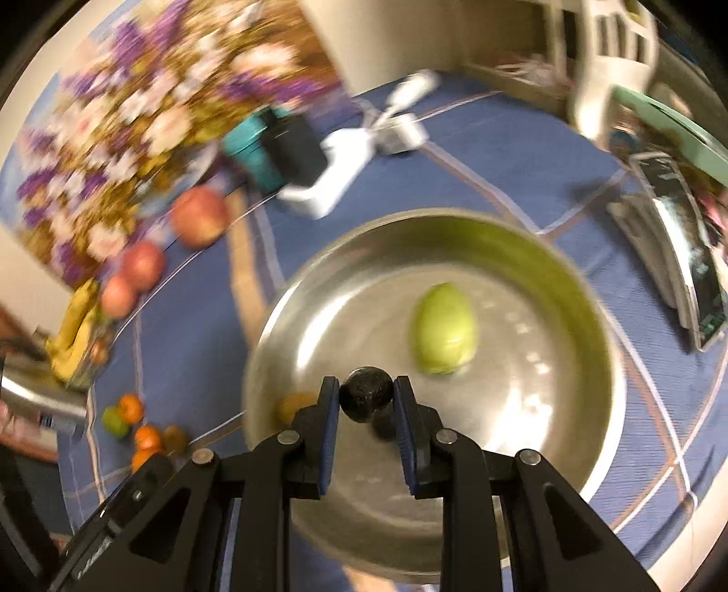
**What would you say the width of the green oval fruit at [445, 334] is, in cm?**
3.8 centimeters

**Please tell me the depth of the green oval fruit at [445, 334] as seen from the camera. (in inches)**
5.7 inches

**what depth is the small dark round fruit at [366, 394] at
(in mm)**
114 millimeters

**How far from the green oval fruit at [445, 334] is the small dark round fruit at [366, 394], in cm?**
5.8 centimeters

